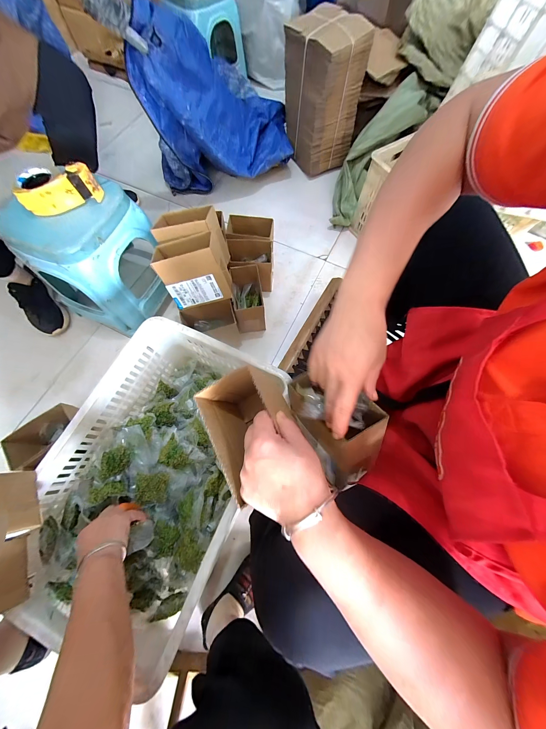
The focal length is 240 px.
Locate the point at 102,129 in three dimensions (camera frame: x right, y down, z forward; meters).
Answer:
(-0.801, -1.102, 1.140)

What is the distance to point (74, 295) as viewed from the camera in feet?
2.439

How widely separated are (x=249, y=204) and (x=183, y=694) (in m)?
1.511

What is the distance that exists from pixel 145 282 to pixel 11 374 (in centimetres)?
48.8

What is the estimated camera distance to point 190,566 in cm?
44.9

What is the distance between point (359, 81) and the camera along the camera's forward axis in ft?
2.895

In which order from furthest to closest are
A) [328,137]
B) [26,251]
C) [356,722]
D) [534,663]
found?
[328,137]
[26,251]
[356,722]
[534,663]

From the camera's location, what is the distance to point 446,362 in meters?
0.404

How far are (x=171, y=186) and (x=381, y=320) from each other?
1181 mm

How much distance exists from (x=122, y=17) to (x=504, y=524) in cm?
115.2

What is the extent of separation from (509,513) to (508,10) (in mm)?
1110

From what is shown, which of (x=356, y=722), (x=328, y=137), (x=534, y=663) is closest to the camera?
(x=534, y=663)

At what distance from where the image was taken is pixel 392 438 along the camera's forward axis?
1.333 feet

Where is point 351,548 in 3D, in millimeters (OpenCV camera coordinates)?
(66, 154, 203)

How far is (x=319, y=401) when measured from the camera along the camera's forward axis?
32.4 centimetres

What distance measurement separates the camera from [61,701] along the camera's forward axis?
218mm

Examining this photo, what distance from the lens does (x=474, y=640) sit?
0.609 feet

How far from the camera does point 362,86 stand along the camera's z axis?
2.955 ft

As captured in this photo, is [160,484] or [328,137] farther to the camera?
[328,137]

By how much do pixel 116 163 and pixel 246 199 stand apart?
0.628 meters

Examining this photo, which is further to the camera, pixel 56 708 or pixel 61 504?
pixel 61 504

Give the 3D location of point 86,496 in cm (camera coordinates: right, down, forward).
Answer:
(-36.9, 26.1, 48.0)

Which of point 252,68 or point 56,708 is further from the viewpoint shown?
point 252,68
